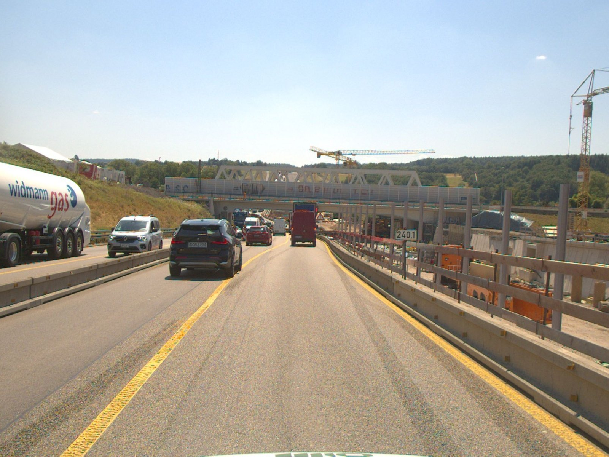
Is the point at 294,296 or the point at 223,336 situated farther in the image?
the point at 294,296

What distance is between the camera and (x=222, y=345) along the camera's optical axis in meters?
7.86

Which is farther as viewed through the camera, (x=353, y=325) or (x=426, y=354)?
(x=353, y=325)

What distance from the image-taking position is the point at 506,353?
6819 mm

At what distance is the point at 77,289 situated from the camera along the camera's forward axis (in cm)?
1309

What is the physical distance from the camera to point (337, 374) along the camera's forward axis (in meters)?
6.44

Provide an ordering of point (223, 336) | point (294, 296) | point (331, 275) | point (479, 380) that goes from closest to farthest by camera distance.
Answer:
point (479, 380), point (223, 336), point (294, 296), point (331, 275)

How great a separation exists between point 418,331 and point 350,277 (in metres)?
9.25

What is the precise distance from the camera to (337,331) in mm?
9067

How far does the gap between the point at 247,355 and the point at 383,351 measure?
5.56 feet

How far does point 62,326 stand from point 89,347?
5.36ft

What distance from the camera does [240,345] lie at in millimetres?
7838

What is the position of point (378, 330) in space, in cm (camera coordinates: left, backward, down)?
(-108, -910, 143)

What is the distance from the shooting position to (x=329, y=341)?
8.18 m

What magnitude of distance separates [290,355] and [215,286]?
7935 millimetres

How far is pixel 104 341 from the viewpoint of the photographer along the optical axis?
7824mm

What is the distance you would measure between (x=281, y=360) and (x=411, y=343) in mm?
1943

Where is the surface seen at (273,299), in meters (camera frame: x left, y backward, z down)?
(0.63, -12.59, 1.38)

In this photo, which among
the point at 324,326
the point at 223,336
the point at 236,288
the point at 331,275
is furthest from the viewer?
the point at 331,275

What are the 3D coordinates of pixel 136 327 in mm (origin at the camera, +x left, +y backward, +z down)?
(2456, -8964, 1377)

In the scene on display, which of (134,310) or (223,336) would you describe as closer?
(223,336)

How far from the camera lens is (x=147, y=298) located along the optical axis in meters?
12.3

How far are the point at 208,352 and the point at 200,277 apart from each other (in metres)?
9.28
